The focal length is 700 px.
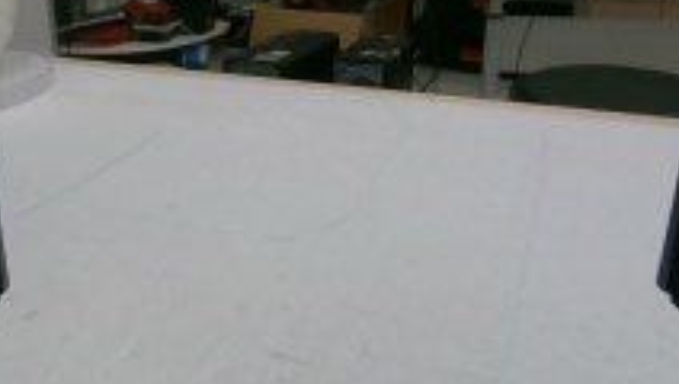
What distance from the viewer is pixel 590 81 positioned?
1188 mm

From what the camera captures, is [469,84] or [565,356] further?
[469,84]

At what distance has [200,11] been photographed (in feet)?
10.734

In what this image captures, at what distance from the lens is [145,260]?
0.256m

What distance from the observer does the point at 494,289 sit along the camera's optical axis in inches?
9.63

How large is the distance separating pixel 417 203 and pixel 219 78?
23.6 cm

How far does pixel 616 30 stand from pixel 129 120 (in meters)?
1.482

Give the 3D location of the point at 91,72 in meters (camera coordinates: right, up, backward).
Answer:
(-0.188, 0.090, -0.503)

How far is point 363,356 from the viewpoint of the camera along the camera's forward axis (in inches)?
8.25

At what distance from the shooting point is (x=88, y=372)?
0.653 ft

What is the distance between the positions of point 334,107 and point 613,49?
141.0cm

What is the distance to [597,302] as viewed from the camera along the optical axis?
0.782 ft

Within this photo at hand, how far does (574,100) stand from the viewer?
1.093m

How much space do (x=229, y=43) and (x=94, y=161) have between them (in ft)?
9.995

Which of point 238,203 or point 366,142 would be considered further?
point 366,142

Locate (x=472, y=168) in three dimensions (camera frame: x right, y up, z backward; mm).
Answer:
(61, 12, -339)

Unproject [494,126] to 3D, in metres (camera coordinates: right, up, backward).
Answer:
(0.084, 0.037, -0.392)

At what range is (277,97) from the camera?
1.452 ft

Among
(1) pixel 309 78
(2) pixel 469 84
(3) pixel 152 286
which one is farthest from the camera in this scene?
(2) pixel 469 84

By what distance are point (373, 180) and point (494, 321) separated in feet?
0.368

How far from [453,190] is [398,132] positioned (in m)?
0.077

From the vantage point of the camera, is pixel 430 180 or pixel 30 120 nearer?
pixel 430 180

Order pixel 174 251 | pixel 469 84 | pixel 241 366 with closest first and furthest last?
pixel 241 366, pixel 174 251, pixel 469 84
